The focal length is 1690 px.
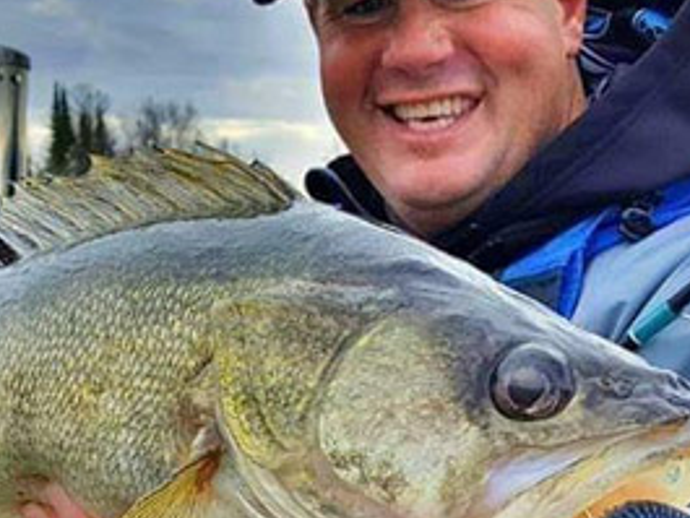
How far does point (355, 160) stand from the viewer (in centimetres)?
295

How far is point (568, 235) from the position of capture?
7.89 feet

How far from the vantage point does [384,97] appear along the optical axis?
9.18ft

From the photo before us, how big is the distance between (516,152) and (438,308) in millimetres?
1301

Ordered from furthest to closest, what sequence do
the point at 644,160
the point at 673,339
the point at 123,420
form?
the point at 644,160, the point at 673,339, the point at 123,420

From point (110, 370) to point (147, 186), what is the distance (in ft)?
0.84

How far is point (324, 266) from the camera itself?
1.58 metres

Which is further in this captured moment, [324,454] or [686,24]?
[686,24]

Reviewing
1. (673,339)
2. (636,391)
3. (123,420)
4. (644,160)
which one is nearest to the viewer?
(636,391)

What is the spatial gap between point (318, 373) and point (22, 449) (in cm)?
40

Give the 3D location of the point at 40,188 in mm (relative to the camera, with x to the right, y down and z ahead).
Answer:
(-340, -79, 1872)

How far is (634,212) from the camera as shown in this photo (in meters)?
2.36

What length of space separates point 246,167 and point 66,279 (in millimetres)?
221

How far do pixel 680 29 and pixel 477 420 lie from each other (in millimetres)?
1338

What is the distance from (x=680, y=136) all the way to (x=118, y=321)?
1083 mm

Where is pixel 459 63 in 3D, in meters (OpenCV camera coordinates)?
(0.18, -0.31, 2.73)

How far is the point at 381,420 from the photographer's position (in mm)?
1435

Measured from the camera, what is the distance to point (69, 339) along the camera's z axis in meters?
1.69

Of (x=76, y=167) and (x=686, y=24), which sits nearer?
(x=76, y=167)

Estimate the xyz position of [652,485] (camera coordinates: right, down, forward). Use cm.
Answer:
(24, 18, 136)

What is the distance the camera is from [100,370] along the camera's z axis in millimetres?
1641

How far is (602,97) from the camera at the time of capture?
2.45m

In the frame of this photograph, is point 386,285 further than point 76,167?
No
